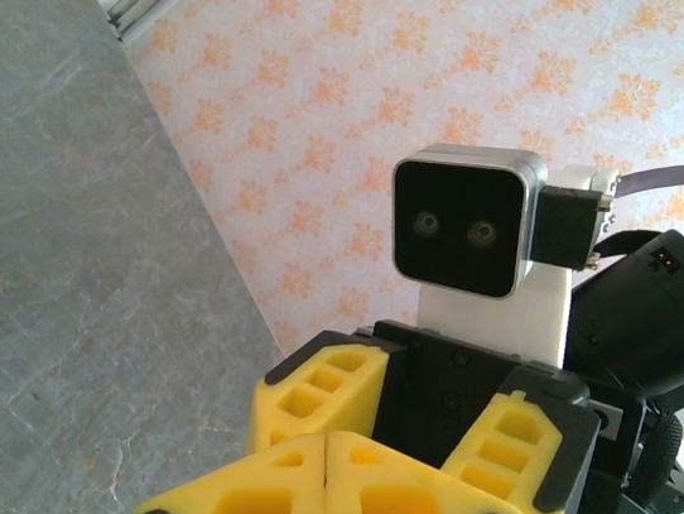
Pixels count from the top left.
depth diff the point at [443, 233] - the point at [290, 413]: 2.3 cm
depth diff the point at [303, 225] - the point at [414, 161]: 58.3 cm
depth diff the point at [287, 176] - the point at [116, 509]: 38.4 cm
the point at [601, 445] camera distance: 15.3 cm
distance the point at [290, 413] to the point at [116, 509]: 30.3 cm
